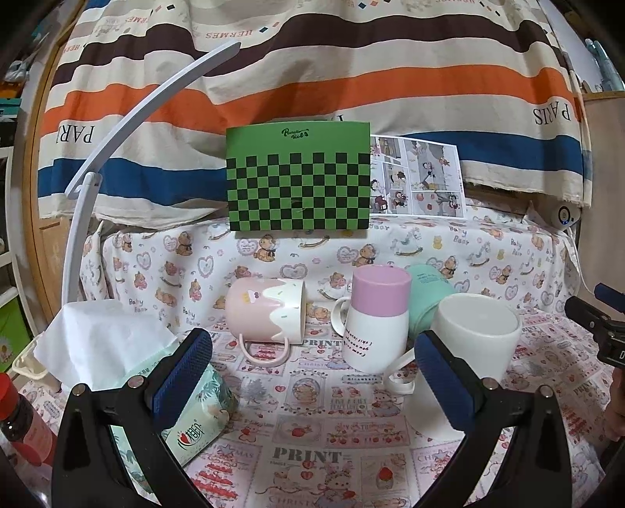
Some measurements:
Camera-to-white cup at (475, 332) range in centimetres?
about 12.2 cm
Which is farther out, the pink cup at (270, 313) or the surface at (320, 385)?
the pink cup at (270, 313)
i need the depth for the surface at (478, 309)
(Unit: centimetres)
about 15.0 cm
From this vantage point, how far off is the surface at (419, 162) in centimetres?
about 39.2 cm
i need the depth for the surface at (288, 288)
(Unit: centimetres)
about 27.8 cm
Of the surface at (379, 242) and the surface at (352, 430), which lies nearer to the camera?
the surface at (352, 430)
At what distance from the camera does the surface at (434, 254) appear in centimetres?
about 31.3 cm
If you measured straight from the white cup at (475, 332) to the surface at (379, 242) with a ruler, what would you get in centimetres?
about 20.2 cm
